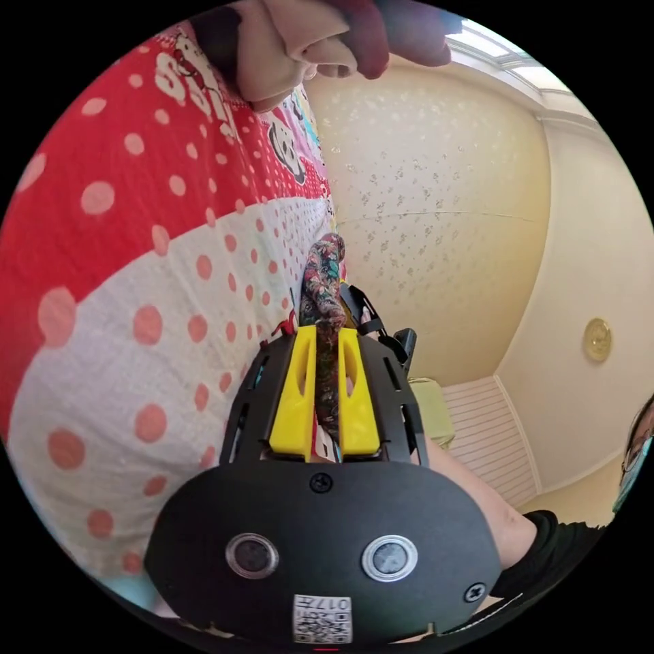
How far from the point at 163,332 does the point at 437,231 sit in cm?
167.4

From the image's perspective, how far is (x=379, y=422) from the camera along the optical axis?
0.07 m

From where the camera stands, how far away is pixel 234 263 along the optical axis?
0.269ft

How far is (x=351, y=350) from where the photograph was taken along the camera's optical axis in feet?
0.34

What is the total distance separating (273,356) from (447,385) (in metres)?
2.95

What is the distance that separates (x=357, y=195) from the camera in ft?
3.72

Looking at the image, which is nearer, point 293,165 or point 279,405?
point 279,405

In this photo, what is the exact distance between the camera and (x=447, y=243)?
1.28 meters

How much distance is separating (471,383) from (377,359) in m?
3.10

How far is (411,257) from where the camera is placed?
54.73 inches

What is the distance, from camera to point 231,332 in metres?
0.08

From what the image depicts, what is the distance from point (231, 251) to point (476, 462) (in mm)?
2849

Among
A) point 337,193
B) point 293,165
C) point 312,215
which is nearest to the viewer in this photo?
point 293,165

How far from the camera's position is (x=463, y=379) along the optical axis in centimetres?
230.3

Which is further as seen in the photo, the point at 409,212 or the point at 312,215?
the point at 409,212

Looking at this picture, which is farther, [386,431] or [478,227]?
[478,227]

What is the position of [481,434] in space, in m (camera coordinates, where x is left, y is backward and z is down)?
(-1.947, -1.802, 1.273)

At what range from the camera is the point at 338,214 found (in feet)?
4.02

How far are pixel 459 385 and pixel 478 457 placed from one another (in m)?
1.06

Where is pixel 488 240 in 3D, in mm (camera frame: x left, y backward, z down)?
(-1356, -1188, -805)

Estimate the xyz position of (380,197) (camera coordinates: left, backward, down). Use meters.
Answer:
(-0.355, -1.129, -0.959)

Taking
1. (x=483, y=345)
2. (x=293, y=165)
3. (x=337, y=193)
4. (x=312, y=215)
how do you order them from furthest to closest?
(x=483, y=345)
(x=337, y=193)
(x=312, y=215)
(x=293, y=165)

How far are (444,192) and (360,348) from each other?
161.3cm
